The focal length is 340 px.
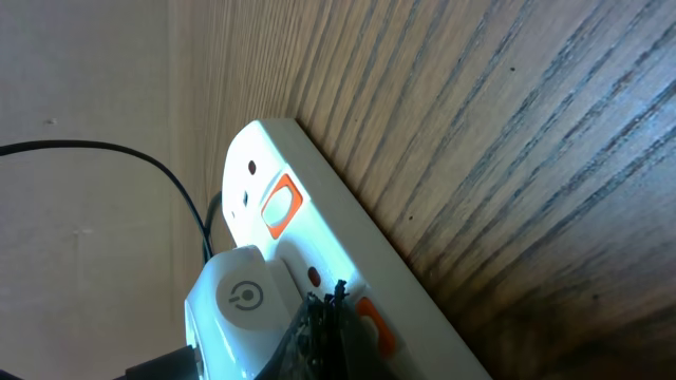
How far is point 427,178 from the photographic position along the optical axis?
99 millimetres

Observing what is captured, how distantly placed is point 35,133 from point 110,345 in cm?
58.8

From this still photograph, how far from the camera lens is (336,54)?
4.94 inches

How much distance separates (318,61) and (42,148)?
39.7 cm

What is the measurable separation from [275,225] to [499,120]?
84 millimetres

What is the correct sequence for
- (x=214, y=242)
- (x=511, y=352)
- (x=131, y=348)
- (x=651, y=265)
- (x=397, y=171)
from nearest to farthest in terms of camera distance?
(x=651, y=265)
(x=511, y=352)
(x=397, y=171)
(x=214, y=242)
(x=131, y=348)

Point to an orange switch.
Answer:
(372, 324)

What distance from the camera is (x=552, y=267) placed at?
74 millimetres

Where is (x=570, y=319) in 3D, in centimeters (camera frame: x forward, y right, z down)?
(7.2, 5.0, 2.8)

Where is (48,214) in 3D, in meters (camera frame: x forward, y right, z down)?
(0.439, -0.371, 0.034)

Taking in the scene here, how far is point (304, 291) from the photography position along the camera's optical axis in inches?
4.48

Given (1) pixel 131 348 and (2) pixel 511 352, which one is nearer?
(2) pixel 511 352

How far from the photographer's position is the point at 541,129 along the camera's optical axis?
72mm

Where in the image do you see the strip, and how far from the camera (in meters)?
(424, 306), 0.099 meters

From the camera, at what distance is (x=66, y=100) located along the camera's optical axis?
352 mm

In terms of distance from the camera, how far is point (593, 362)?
0.070m

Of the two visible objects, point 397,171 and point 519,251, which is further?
point 397,171

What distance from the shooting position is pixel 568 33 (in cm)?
6.5

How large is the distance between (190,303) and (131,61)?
1.124 feet
